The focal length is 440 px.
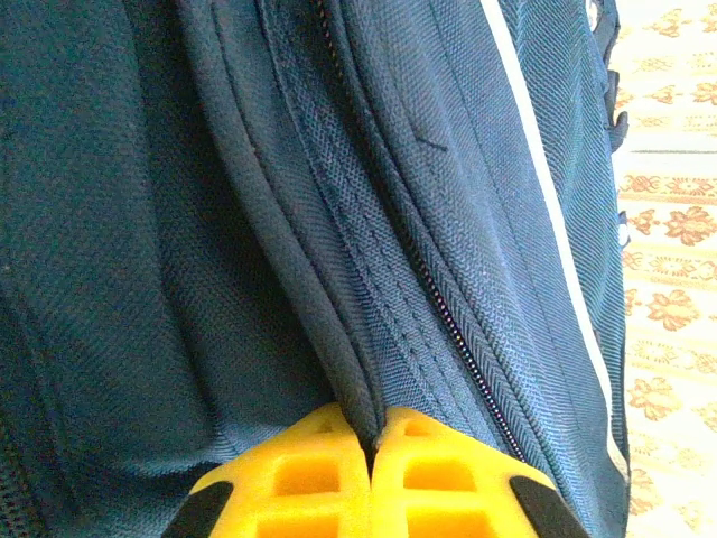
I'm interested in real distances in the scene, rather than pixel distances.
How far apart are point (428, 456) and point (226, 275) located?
0.049 m

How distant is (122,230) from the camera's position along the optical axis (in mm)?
75

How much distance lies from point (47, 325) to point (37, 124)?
33mm

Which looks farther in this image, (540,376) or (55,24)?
(540,376)

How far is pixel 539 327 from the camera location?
0.119 m

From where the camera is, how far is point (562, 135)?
0.446 feet

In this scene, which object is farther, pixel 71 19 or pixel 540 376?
pixel 540 376

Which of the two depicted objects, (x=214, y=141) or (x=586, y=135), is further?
(x=586, y=135)

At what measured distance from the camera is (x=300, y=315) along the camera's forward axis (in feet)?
0.272

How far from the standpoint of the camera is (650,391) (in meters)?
0.663

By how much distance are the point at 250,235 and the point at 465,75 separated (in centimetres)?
6.2

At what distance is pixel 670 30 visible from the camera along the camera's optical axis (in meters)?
0.508

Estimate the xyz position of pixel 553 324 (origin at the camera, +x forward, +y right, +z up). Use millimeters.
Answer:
(125, 55, -16)

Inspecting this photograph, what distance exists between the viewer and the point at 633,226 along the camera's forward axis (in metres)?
0.739

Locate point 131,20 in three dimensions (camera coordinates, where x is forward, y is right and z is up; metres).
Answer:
(0.072, -0.038, 0.041)

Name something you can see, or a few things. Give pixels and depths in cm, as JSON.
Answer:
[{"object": "blue bag cloth", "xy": [168, 225], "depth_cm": 8.1}, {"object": "zip", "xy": [456, 337], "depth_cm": 9.9}]

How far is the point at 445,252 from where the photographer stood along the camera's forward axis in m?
0.093

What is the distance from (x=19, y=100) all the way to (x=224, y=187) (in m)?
0.033
